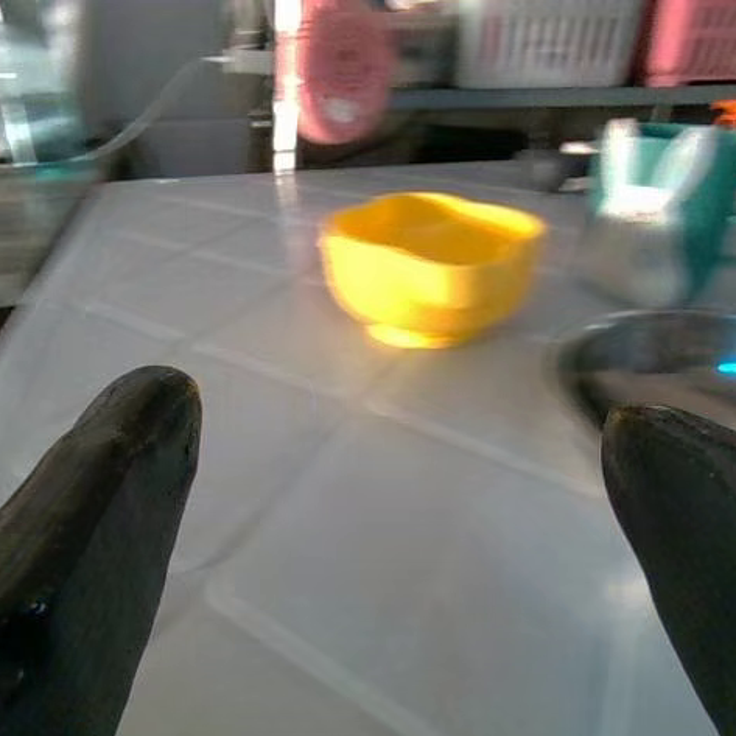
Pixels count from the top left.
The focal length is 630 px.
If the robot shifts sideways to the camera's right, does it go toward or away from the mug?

toward

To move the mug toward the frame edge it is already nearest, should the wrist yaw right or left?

left

